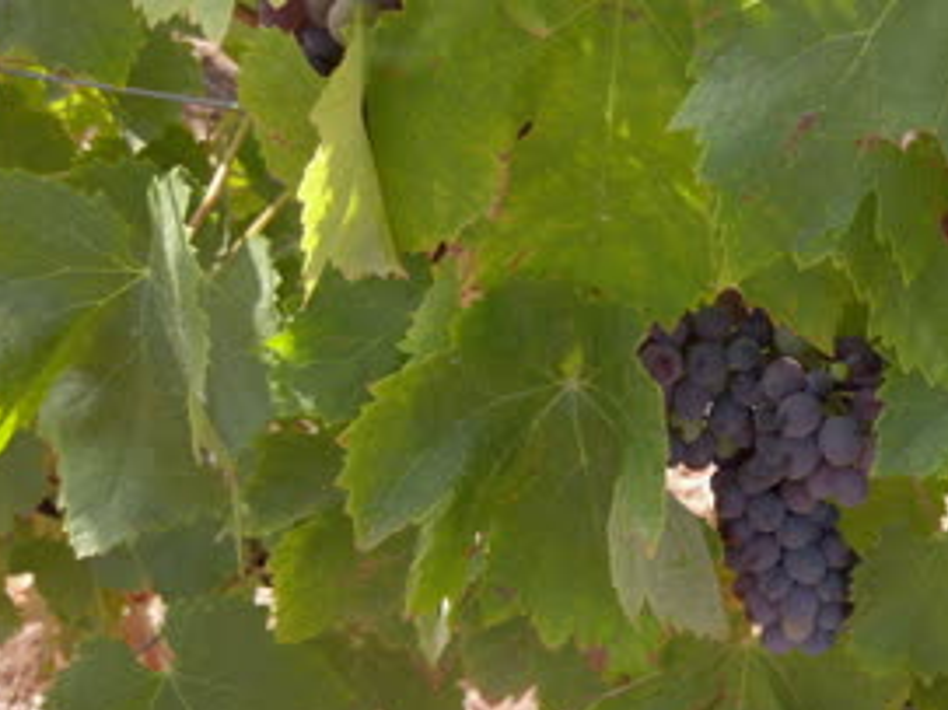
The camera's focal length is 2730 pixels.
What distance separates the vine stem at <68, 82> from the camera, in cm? 123.4 cm.
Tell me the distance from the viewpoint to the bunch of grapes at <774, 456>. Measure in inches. 43.2 in.
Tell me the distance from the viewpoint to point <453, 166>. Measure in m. 0.966 m.
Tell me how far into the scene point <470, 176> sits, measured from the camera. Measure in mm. 969 mm.
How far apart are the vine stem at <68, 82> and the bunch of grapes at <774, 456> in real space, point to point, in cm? 38.4 cm.
